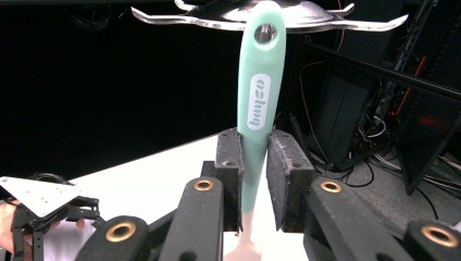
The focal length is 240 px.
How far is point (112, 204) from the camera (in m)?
0.494
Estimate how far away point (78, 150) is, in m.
1.126
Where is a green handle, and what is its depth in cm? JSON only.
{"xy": [261, 54], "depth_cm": 8.1}
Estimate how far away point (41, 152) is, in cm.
104.2
